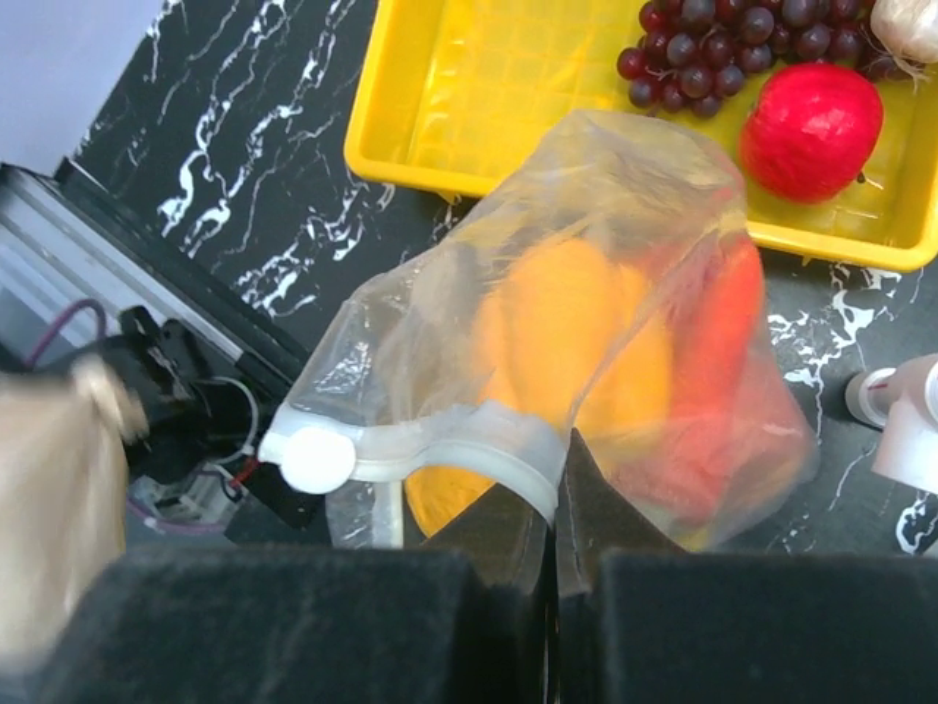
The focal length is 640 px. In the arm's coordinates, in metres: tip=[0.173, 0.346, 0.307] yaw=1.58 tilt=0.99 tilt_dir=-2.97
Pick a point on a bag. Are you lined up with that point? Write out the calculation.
Bag: pixel (31, 429)
Going straight down, the gripper lands at: (655, 428)
Gap right in the picture ≈ -0.081 m
Gap up in the picture ≈ 0.003 m
Picture right, in the arm's axes = (cos(yaw), sin(yaw)) = (cos(1.58), sin(1.58)) = (-0.009, 1.000)
Picture up, in the arm's axes = (-sin(yaw), cos(yaw)) = (-1.000, -0.009)
Move = gap right × picture right + gap up × picture up = -0.081 × (-0.009, 1.000) + 0.003 × (-1.000, -0.009) = (-0.002, -0.081) m
Target = tip + move = (0.173, 0.346) + (-0.002, -0.081) = (0.171, 0.265) m
Distance to move = √((-0.002)² + (-0.081)²) = 0.081 m
Lined up (within 0.02 m)? 0.081 ≥ 0.02, so no
